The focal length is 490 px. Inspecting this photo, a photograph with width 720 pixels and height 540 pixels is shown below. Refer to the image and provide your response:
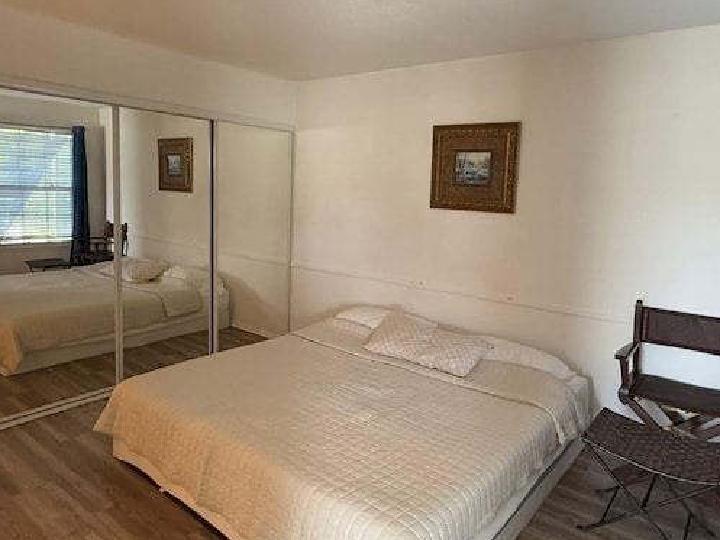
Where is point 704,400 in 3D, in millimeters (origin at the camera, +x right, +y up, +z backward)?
(1744, -655, -2529)

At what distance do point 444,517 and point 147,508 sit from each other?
4.76 feet

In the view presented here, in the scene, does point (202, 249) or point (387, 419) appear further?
point (202, 249)

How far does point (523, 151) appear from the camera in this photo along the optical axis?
10.4 feet

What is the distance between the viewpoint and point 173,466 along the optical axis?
7.45ft

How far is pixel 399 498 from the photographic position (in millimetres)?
1767

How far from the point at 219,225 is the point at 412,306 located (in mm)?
1686

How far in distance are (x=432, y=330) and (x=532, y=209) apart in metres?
1.03

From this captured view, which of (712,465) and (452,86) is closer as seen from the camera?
(712,465)

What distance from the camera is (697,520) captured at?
96.3 inches

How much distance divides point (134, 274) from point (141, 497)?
5.35 feet

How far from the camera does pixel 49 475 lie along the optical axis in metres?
2.55

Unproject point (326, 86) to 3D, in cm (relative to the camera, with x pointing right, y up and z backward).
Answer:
(-29, 160, -419)

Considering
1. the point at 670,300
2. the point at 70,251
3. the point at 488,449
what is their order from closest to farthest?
the point at 488,449, the point at 670,300, the point at 70,251

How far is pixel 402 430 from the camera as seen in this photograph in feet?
7.37

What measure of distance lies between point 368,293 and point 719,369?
7.76ft

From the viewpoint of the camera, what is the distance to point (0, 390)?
9.99ft

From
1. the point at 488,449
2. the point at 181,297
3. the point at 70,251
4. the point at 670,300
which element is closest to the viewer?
the point at 488,449

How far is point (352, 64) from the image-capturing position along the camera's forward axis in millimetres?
3633

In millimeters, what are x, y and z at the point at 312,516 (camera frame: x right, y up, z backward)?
(-168, -862, -1771)

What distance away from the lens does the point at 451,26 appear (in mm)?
2688

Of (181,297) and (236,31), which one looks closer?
(236,31)

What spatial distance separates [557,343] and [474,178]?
1.22m
